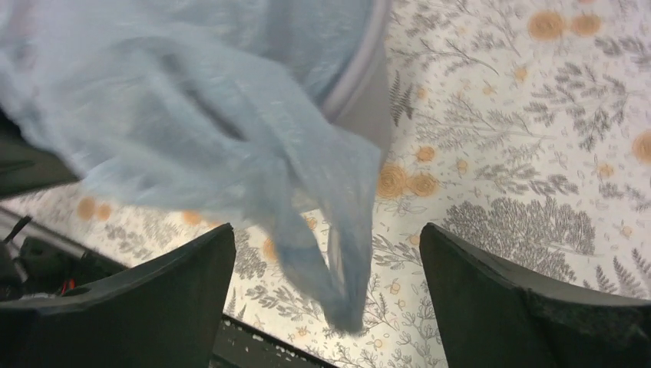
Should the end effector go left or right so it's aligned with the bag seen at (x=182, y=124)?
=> left
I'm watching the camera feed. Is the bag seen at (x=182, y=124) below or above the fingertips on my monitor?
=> above
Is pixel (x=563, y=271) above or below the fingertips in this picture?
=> below
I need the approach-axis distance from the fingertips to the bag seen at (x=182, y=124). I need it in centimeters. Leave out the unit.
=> 3
